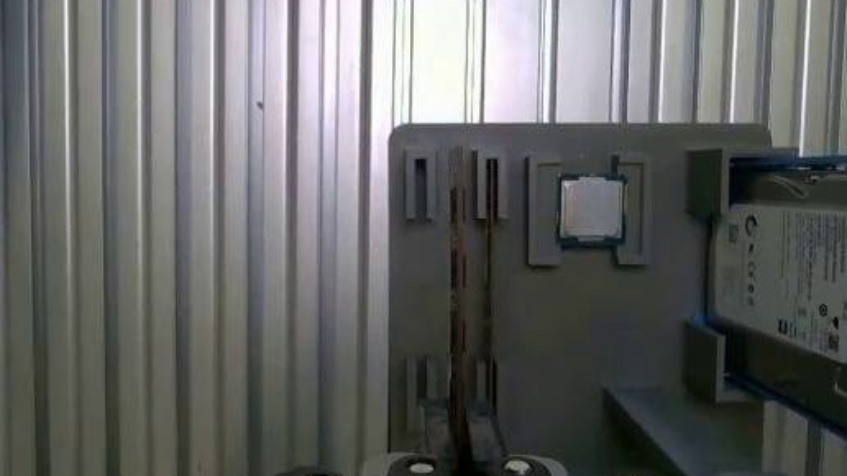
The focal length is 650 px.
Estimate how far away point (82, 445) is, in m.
0.360
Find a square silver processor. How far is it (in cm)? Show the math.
Position in the image: (591, 199)
Endpoints: (591, 176), (591, 243)
Apparent size = 243 - 176 = 67 px
Physical size ≈ 3.5 cm
Distance = focal length * physical size / apparent size = 650 * 3.5 / 67 = 34.0 cm
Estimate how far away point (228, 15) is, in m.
0.348
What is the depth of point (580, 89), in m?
0.350
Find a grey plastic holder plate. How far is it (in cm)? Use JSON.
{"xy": [583, 319], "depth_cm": 35.1}
